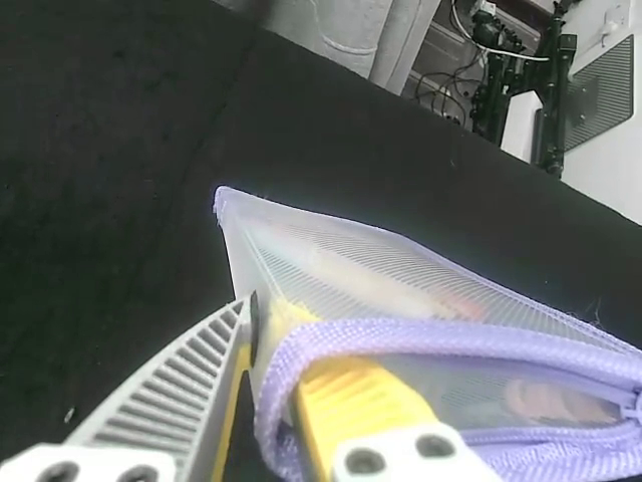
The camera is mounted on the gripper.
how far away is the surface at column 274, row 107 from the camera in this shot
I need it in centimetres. 37.8 centimetres
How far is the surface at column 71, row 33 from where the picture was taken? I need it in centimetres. 35.0 centimetres
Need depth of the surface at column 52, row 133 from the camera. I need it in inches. 12.6 inches
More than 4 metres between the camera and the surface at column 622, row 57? No
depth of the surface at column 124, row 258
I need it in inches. 12.1 inches
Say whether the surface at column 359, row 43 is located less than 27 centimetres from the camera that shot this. No
